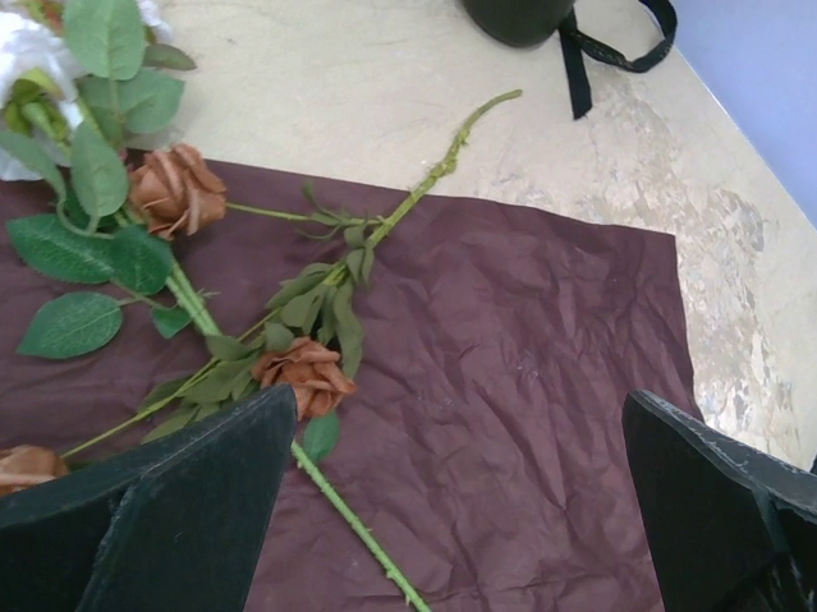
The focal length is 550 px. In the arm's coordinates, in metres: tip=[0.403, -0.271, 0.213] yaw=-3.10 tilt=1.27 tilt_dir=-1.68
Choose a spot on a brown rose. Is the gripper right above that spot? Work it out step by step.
Brown rose: pixel (178, 193)
Where the gripper would land: (324, 470)
Error right in the picture ≈ -0.095 m
Error up in the picture ≈ 0.117 m
Picture right, in the arm's axes = (cos(yaw), sin(yaw)) = (cos(-3.10), sin(-3.10)) = (-0.999, -0.042)
Picture up, in the arm's axes = (-sin(yaw), cos(yaw)) = (0.042, -0.999)
Move = error right × picture right + error up × picture up = -0.095 × (-0.999, -0.042) + 0.117 × (0.042, -0.999) = (0.100, -0.113) m
Goal = tip + move = (0.403, -0.271) + (0.100, -0.113) = (0.503, -0.384) m
Length of the move = √(0.100² + (-0.113)²) = 0.151 m
Lined up (within 0.02 m)? 0.151 ≥ 0.02, so no
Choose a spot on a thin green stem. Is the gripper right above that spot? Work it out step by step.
Thin green stem: pixel (307, 464)
Where the gripper would land: (324, 470)
Error right in the picture ≈ -0.012 m
Error up in the picture ≈ 0.001 m
Picture right, in the arm's axes = (cos(yaw), sin(yaw)) = (cos(-3.10), sin(-3.10)) = (-0.999, -0.042)
Picture up, in the arm's axes = (-sin(yaw), cos(yaw)) = (0.042, -0.999)
Move = error right × picture right + error up × picture up = -0.012 × (-0.999, -0.042) + 0.001 × (0.042, -0.999) = (0.012, 0.000) m
Goal = tip + move = (0.403, -0.271) + (0.012, 0.000) = (0.415, -0.271) m
Length of the move = √(0.012² + 0.000²) = 0.012 m
Lined up (within 0.02 m)? 0.012 < 0.02, so yes
